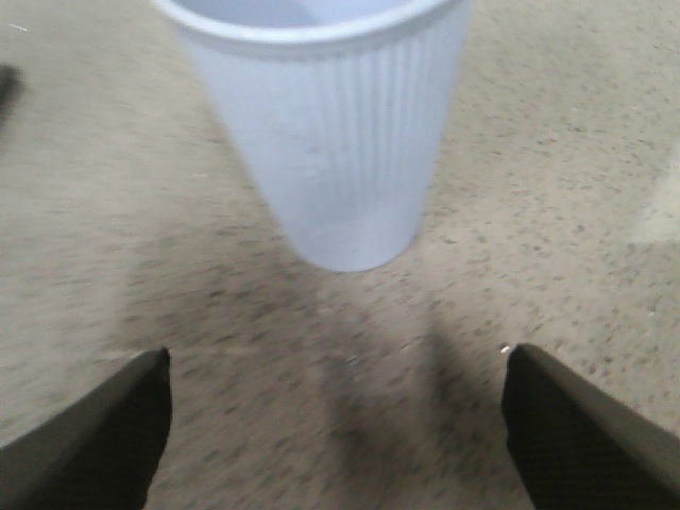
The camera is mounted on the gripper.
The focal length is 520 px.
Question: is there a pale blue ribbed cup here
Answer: Yes

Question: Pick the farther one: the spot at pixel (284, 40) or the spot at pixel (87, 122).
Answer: The spot at pixel (87, 122)

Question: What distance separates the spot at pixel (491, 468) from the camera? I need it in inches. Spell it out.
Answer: Six inches

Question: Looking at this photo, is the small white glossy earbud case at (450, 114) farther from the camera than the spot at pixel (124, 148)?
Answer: Can't see any small white glossy earbud case

